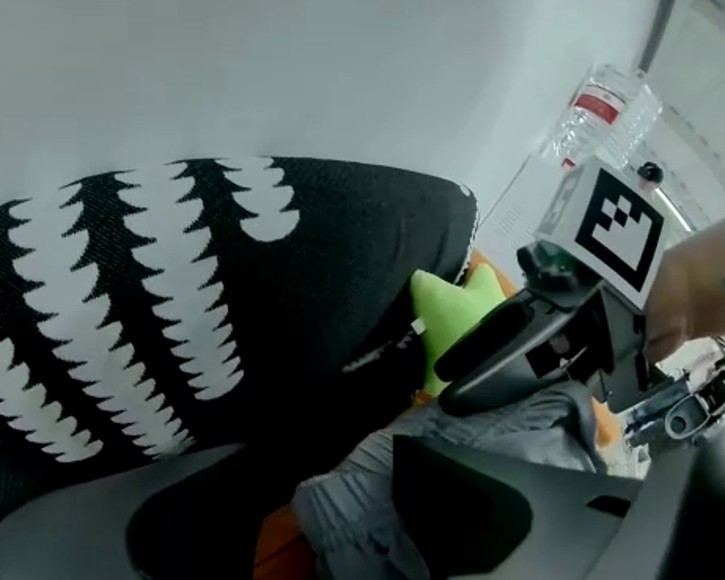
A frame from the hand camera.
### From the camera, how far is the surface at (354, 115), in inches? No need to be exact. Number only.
8

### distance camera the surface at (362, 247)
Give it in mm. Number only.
242

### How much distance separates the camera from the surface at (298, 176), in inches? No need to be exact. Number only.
7

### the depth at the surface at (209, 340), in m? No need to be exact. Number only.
0.15

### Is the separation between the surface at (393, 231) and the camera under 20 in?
Yep

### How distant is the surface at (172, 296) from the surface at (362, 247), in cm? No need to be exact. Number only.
18

